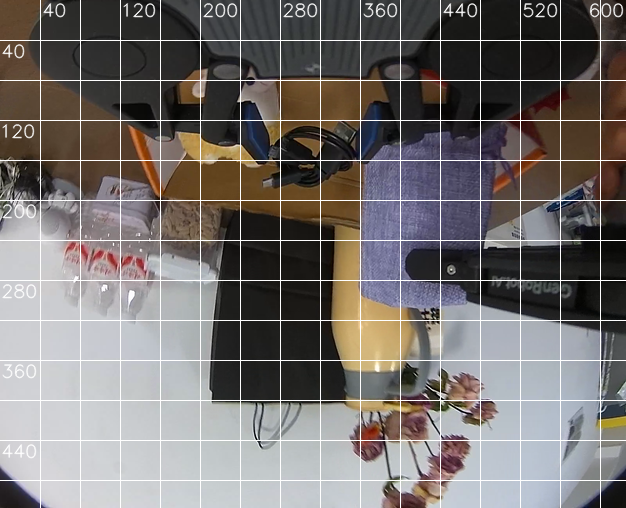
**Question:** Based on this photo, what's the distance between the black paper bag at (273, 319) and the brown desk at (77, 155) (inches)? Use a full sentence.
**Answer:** Measured point to point, the black paper bag at (273, 319) and the brown desk at (77, 155) are 16.8 inches apart.

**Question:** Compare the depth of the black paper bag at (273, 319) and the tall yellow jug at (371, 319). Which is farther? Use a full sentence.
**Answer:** Between the black paper bag at (273, 319) and the tall yellow jug at (371, 319), the greater distance from the camera belongs to the black paper bag.

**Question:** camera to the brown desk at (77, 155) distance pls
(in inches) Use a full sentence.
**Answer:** The camera depth at the brown desk at (77, 155) is 13.5 inches.

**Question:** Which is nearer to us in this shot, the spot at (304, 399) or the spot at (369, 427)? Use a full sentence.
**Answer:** In this photo, of the spot at (304, 399) and the spot at (369, 427), the one closer to the camera is the spot at (369, 427).

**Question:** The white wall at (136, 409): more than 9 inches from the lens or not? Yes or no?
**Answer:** Yes

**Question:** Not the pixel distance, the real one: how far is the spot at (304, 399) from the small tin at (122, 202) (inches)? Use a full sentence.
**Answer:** The distance separating the spot at (304, 399) and the small tin at (122, 202) is roughly 17.7 inches.

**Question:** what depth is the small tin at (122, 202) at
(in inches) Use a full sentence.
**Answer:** Along the camera's viewing axis, the small tin at (122, 202) is 15.7 inches out.

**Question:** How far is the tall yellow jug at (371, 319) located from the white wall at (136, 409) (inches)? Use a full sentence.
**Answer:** The segment joining the tall yellow jug at (371, 319) and the white wall at (136, 409) has a length of 18.4 inches.

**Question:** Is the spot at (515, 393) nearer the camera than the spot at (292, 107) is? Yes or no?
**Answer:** No

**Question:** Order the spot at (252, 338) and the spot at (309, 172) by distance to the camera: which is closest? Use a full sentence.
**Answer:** Of the spot at (252, 338) and the spot at (309, 172), the lower depth value goes to the spot at (309, 172).

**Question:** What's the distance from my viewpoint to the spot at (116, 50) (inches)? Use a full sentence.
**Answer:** The camera depth at the spot at (116, 50) is 1.6 inches.

